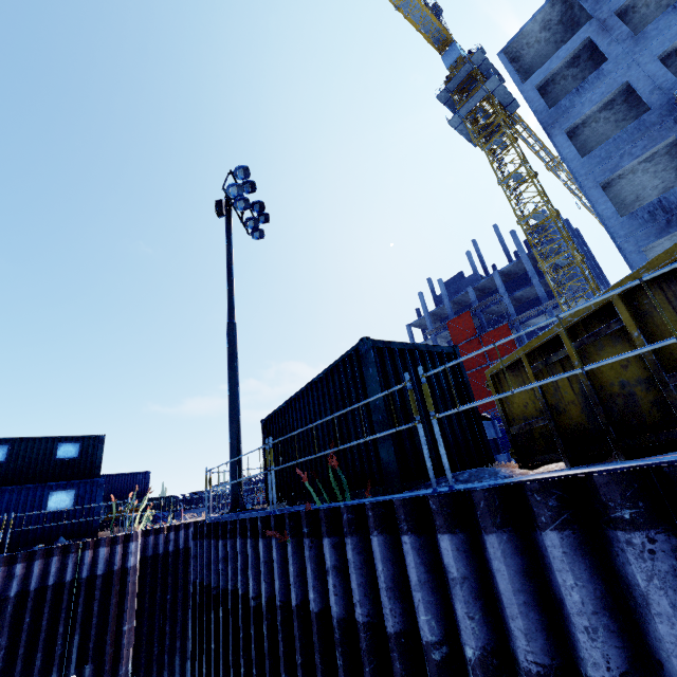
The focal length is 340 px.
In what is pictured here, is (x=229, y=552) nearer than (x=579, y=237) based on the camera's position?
Yes

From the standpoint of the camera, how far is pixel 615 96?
1736cm

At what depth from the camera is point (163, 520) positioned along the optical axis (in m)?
21.3

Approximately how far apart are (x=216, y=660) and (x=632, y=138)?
954 inches

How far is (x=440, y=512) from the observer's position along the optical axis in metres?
3.32

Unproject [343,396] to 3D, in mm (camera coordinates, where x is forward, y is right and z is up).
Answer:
(6598, 93, -1124)

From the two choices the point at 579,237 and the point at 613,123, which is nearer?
the point at 613,123

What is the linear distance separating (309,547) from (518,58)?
3050cm

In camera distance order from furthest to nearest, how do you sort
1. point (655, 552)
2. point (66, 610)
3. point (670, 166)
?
point (670, 166) > point (66, 610) > point (655, 552)

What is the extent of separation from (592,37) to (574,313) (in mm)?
23009

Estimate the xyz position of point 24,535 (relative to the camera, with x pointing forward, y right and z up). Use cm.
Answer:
(1423, -1318, -829)

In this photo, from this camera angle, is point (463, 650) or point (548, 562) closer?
point (548, 562)

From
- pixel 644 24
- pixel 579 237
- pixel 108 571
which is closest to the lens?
pixel 108 571

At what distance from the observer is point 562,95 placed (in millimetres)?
21062

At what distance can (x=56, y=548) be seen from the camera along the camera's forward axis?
1288 centimetres

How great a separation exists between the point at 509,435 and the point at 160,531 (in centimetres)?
1984

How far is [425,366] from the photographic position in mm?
6641

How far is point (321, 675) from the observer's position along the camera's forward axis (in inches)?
170

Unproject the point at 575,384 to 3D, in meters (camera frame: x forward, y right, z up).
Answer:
(4.20, 2.95, -0.57)

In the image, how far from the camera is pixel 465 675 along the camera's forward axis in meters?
3.05

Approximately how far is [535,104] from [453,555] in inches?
979

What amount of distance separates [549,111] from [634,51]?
374 centimetres

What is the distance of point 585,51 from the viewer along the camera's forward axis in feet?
62.1
